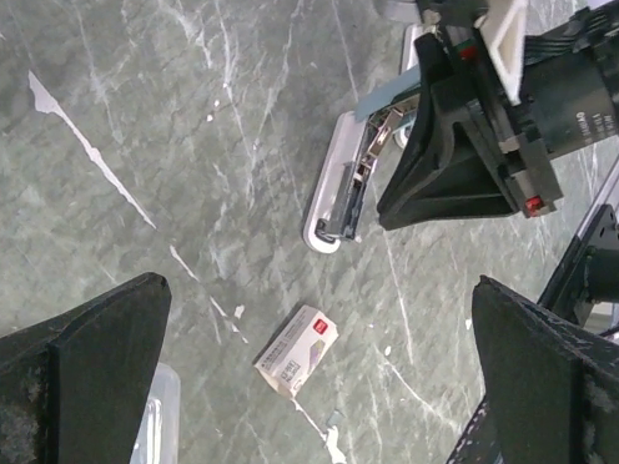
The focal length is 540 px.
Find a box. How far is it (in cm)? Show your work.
Location: (291, 356)
Edges: (269, 385), (326, 317)
Apparent span = sqrt((326 - 269)^2 + (385 - 317)^2) = 89 px
True span ≈ 5.7 cm
Distance from the camera = focal length * true span / apparent span = 540 * 5.7 / 89 = 34.6 cm
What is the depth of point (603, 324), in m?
0.662
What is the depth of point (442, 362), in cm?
47.5
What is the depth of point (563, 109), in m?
0.231
